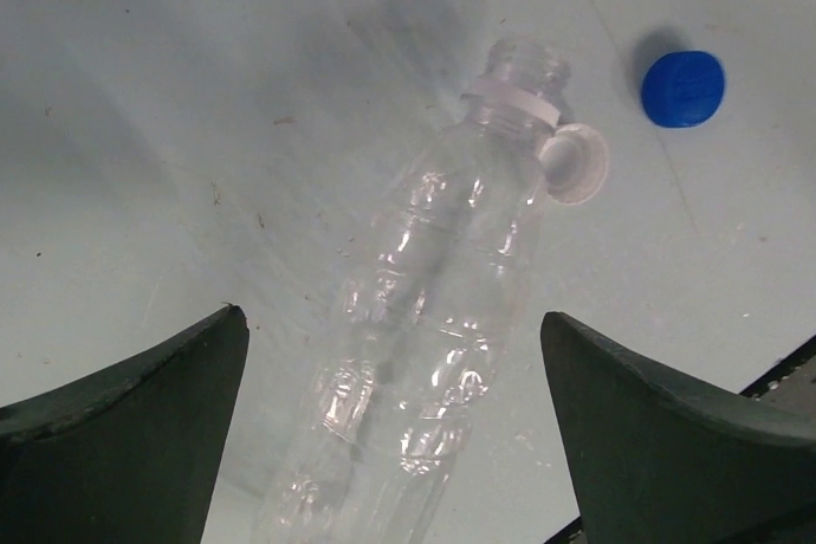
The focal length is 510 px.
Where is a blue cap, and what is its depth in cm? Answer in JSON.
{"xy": [685, 77], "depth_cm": 19.8}
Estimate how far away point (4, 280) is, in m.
0.174
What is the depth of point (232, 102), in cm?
17.5
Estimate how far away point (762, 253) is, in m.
0.244
